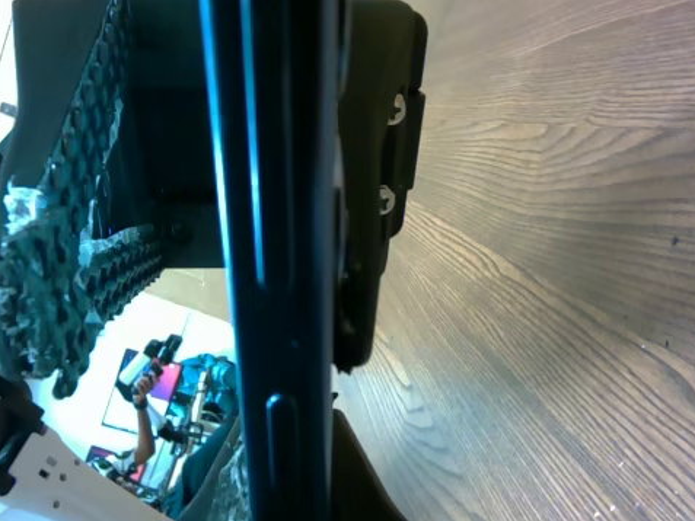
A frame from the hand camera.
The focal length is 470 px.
For the log: distance between the surface at (63, 456) and the surface at (501, 462)?
1: 147 mm 2: 324 mm 3: 218 mm
2
For the log: distance between the surface at (666, 95) and the surface at (650, 265)?
1: 118 mm 2: 81 mm 3: 171 mm 4: 56 mm
1
For the log: distance between the surface at (455, 249) and the surface at (603, 400)?
1: 58 mm 2: 532 mm 3: 254 mm 4: 122 mm
3
So how far away from us is the surface at (63, 456) in this picture?
1: 340 mm 2: 1289 mm 3: 662 mm
1
Looking at this photo, is the surface at (656, 297) farther from the camera than the surface at (501, 462)?
1: No 2: Yes
1
Looking at this photo, what's the depth of the surface at (603, 400)?
1: 546 mm 2: 286 mm 3: 149 mm 4: 78 mm
2
Work out whether the surface at (455, 249) or the surface at (666, 95) is the more distant one.
1: the surface at (666, 95) 2: the surface at (455, 249)
2
